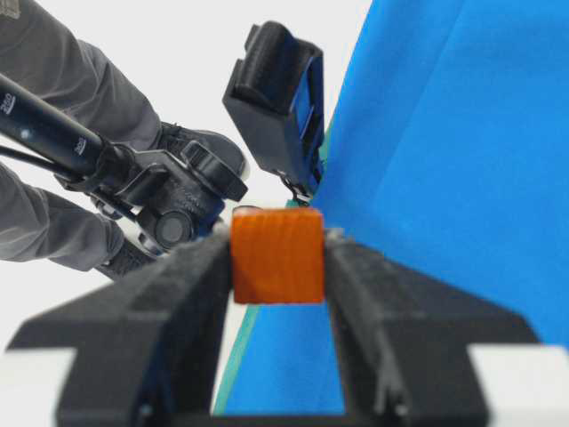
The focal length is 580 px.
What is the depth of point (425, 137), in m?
0.450
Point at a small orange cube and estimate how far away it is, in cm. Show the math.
Position in the image: (277, 256)
Opposite edges: (276, 209), (278, 304)
Apparent size = √((278 - 276)² + (304 - 209)²) = 95 px
Actual size ≈ 2.6 cm
Depth = focal length · actual size / apparent size = 580 · 2.6 / 95 = 15.9 cm
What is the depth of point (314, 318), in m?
0.435
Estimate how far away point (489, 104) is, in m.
0.446
